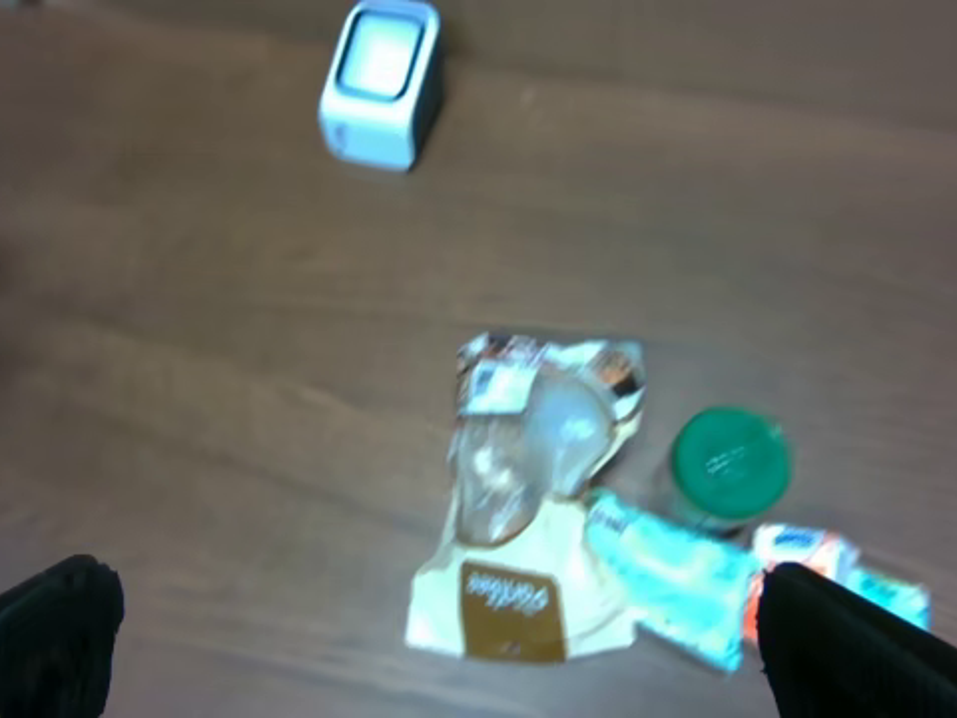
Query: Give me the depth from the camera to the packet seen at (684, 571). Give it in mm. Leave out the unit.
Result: 410
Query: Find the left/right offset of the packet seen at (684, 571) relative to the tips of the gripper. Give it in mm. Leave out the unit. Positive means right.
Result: +147
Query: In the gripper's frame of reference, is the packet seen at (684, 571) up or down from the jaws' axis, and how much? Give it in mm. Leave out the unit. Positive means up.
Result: -224
